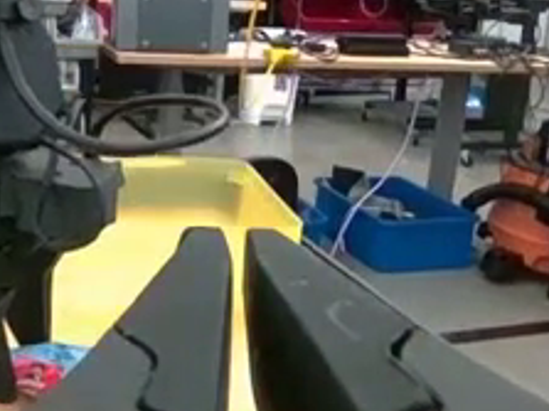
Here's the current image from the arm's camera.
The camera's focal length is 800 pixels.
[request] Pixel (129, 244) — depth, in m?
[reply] Around 0.684 metres.
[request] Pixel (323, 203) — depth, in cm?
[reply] It's 316.1 centimetres away.
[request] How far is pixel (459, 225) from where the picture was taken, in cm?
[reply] About 300.9 centimetres.
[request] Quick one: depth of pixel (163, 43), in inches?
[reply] Its depth is about 94.7 inches.
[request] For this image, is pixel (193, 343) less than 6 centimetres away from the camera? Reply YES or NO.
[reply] NO
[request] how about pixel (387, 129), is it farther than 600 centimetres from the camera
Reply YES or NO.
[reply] NO
